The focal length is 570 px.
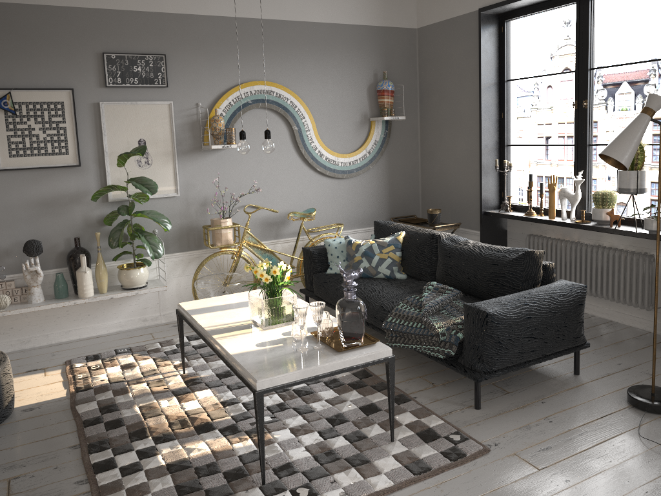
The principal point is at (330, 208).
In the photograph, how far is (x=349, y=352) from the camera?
2772mm

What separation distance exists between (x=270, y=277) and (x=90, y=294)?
1.92 m

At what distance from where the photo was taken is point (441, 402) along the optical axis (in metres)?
3.31

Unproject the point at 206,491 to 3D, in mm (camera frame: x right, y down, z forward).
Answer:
(-548, 1244, 2520)

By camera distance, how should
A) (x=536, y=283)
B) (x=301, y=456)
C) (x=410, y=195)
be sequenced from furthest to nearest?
(x=410, y=195) → (x=536, y=283) → (x=301, y=456)

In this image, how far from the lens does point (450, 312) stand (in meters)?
3.53

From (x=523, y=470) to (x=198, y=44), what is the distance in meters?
4.01

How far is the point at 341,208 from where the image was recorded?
18.8 feet

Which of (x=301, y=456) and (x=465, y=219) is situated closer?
(x=301, y=456)

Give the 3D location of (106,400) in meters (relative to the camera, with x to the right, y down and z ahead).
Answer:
(-1.35, 1.16, 3.45)

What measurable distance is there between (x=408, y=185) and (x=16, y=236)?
3.69 metres

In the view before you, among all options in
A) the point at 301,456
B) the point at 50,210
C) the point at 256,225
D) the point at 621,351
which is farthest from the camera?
the point at 256,225

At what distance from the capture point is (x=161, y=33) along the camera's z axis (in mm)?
4750

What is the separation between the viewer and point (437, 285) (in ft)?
12.6

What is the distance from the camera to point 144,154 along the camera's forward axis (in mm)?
4758

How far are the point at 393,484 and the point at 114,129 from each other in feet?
11.4

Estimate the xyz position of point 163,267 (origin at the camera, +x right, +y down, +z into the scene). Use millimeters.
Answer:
(-1443, 502, 4937)

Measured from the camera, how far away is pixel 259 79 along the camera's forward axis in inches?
204

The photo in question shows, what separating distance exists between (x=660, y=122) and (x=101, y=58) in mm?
3952

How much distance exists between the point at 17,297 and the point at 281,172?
2.41 metres

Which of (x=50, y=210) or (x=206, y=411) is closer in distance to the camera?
(x=206, y=411)

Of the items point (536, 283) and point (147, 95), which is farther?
point (147, 95)

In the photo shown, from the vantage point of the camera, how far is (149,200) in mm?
4832
